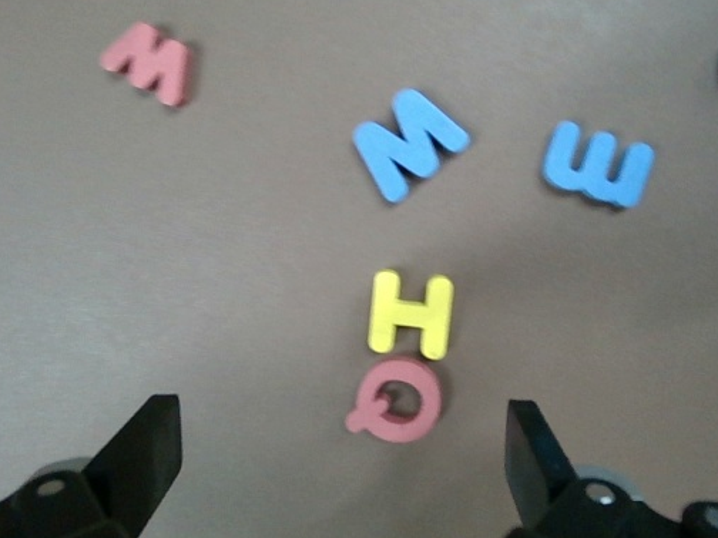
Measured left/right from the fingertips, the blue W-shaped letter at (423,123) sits 2.7 cm right.
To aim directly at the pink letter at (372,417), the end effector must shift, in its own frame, down.
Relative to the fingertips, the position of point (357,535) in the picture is lower.
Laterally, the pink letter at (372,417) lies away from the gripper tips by 0.8 cm right.
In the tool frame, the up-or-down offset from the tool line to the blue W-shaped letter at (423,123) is 9.4 cm up.
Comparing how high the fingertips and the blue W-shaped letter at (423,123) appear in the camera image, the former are lower.
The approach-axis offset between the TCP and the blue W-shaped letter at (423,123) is 5.1 cm.
